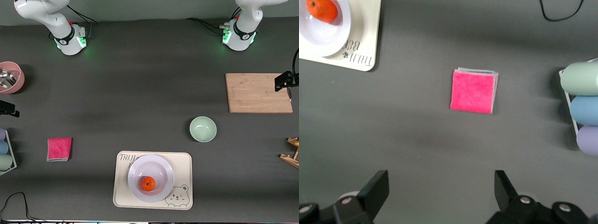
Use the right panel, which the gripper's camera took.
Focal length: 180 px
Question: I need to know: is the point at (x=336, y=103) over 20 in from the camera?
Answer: Yes

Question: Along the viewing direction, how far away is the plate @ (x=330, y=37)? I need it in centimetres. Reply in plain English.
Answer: Along the camera's viewing axis, the plate @ (x=330, y=37) is 57.1 cm out.

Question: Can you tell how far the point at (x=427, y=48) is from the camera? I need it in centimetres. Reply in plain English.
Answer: The point at (x=427, y=48) sits 52.9 cm from the camera.

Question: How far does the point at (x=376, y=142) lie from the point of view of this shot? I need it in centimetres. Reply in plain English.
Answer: From the lens, the point at (x=376, y=142) is about 61.1 cm away.

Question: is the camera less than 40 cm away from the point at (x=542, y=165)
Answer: No

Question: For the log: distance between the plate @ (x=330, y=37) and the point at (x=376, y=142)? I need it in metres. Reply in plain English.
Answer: The distance from the plate @ (x=330, y=37) to the point at (x=376, y=142) is 0.370 m.

